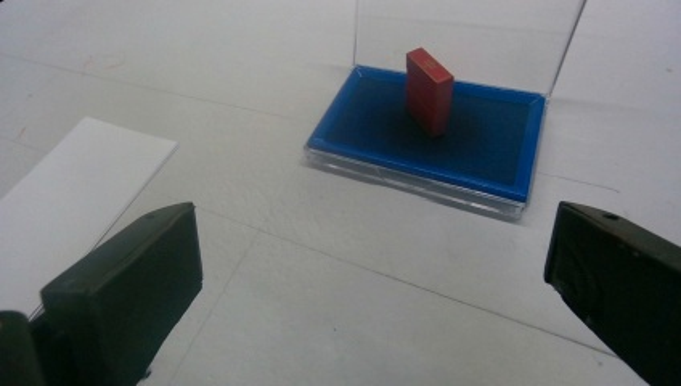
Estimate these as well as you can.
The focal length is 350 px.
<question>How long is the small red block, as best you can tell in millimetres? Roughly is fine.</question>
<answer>46 mm</answer>
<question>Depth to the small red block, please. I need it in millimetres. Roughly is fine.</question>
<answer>191 mm</answer>
